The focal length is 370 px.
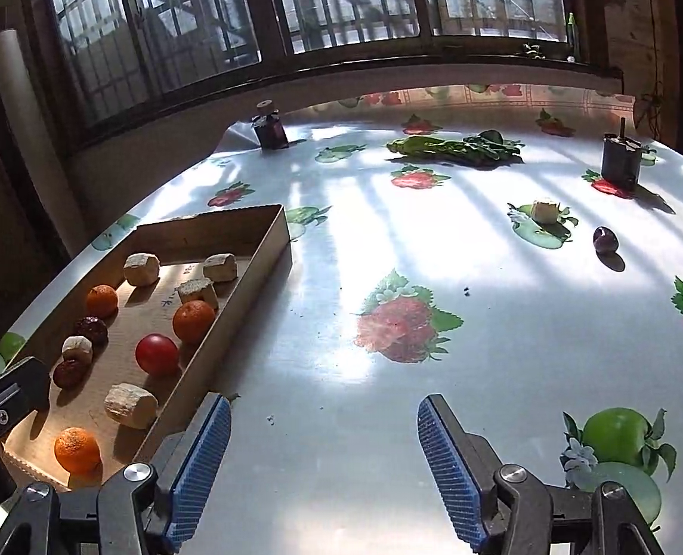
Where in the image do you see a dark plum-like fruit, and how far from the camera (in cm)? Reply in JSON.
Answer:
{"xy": [606, 239], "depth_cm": 25.7}

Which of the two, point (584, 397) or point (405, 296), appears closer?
point (584, 397)

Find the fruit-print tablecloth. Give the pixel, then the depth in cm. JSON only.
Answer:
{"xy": [388, 489], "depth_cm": 15.3}

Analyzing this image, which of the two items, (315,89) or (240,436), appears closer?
(240,436)

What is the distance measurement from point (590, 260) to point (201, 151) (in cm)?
156.6

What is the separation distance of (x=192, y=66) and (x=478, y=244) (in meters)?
1.698

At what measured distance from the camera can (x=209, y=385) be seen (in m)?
0.215

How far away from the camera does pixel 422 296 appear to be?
0.263 metres

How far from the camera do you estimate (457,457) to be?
0.267 feet

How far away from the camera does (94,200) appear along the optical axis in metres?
1.707

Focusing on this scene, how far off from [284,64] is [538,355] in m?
1.524

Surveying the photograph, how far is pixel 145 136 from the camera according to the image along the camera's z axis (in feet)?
4.797

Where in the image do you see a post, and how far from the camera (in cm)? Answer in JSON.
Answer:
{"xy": [621, 160], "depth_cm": 35.4}

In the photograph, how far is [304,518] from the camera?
14.6 centimetres

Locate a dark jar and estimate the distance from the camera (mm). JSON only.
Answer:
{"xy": [272, 128], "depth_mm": 685}

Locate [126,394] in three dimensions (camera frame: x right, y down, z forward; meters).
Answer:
(-0.132, 0.070, 0.188)

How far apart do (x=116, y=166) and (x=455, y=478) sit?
6.580 ft

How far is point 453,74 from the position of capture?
112.4 centimetres

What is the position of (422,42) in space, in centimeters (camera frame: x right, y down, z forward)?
(32.3, -91.3, 118.6)

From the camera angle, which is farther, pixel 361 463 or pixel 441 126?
pixel 441 126

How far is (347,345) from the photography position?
0.776ft

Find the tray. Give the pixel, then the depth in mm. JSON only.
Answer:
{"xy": [233, 321], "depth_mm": 246}

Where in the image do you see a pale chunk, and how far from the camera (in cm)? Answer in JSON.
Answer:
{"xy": [543, 209], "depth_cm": 31.2}
